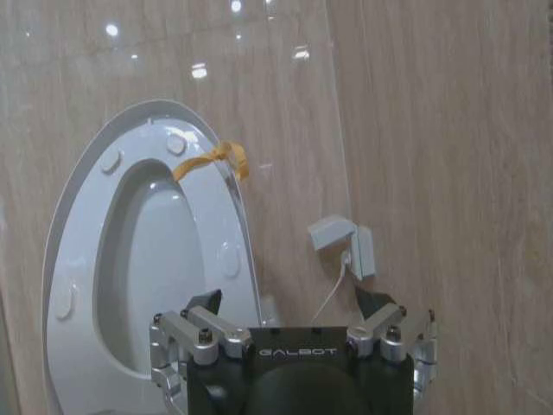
Estimate depth: pixel [379, 111].
=> 58.8 cm.
At which pixel can you see the raised lid, and how far away, in centimetres?
=> [152, 260], 56.4 cm
